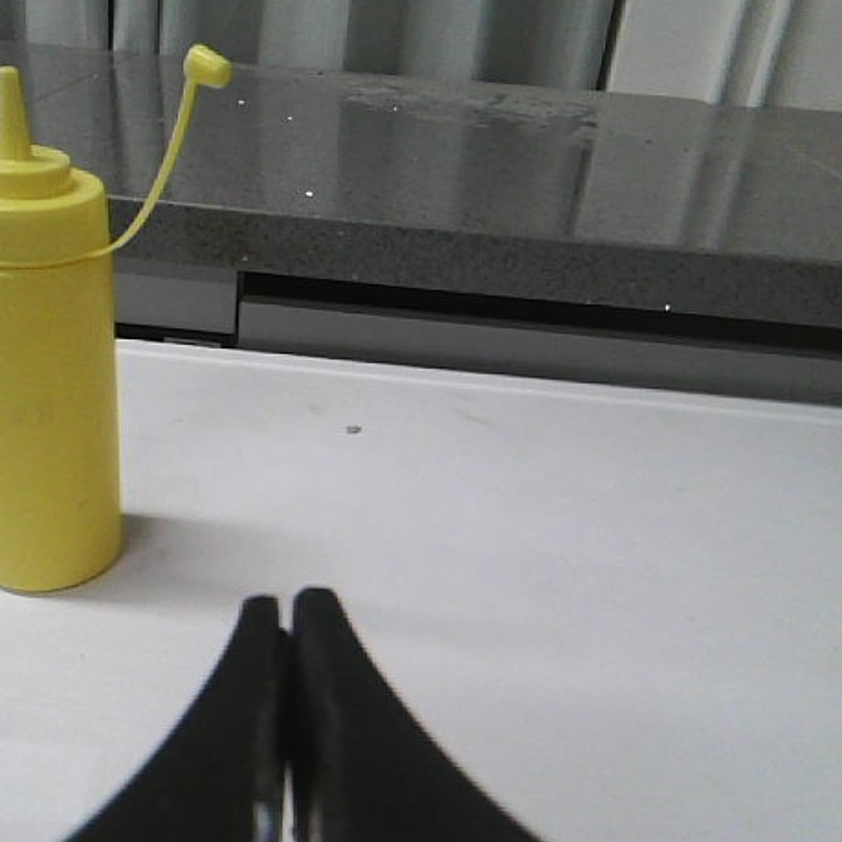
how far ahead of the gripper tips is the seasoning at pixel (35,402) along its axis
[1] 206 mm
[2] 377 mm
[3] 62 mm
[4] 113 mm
1
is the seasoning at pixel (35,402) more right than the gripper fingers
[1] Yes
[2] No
2
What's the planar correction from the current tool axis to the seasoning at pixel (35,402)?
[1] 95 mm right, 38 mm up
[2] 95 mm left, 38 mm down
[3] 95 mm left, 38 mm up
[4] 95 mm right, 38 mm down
2
